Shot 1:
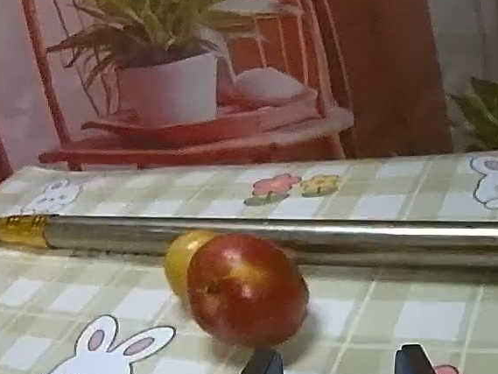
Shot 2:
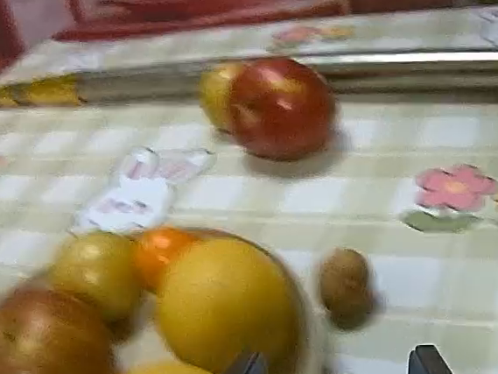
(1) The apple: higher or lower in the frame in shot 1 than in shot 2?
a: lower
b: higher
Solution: a
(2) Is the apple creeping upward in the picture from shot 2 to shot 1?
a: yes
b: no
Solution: b
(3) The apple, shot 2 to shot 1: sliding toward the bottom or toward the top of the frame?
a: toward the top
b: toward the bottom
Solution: b
